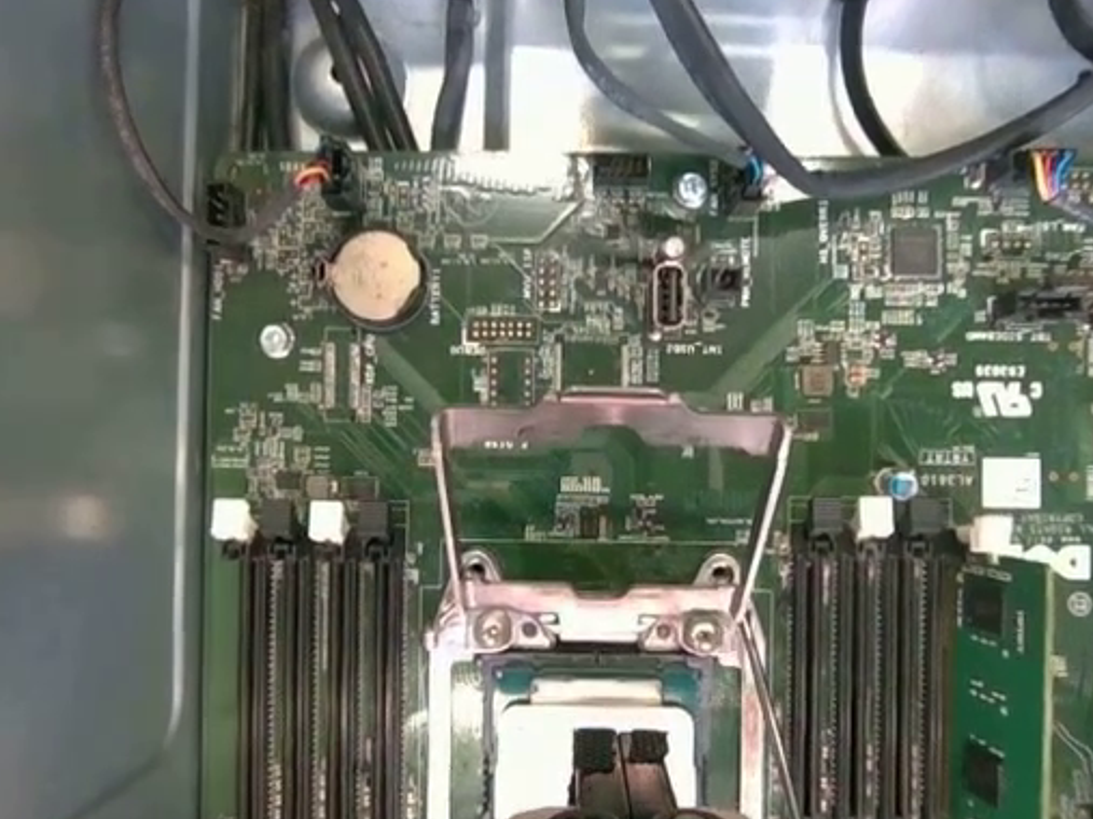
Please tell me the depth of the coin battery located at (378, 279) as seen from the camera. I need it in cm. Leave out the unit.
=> 19.0
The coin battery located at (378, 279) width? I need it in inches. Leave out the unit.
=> 0.9
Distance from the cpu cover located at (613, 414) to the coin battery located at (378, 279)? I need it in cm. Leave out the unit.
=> 6.0
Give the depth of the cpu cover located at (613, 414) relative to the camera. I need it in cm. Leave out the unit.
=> 19.2
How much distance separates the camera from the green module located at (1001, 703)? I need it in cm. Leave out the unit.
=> 17.0
